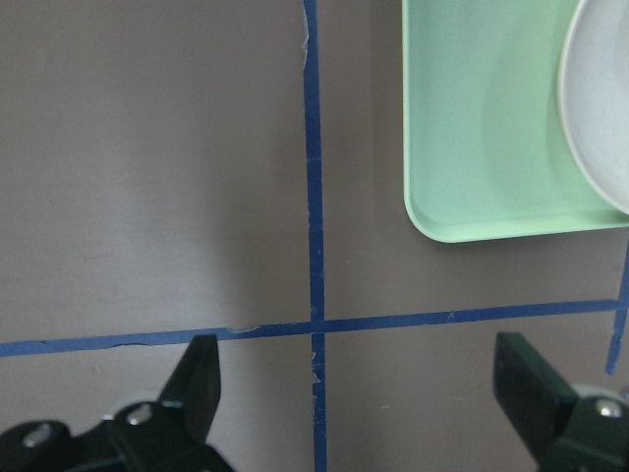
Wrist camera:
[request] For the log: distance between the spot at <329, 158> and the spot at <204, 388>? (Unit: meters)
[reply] Best guess: 0.200 m.
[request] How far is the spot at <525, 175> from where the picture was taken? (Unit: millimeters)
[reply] The depth is 317 mm.
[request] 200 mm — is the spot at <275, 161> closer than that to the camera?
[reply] No.
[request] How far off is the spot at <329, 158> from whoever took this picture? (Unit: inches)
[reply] The spot at <329, 158> sits about 11.8 in away.
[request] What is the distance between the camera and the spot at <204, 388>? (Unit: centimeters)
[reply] Maybe 12.7 cm.
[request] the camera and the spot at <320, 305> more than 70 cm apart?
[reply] No.
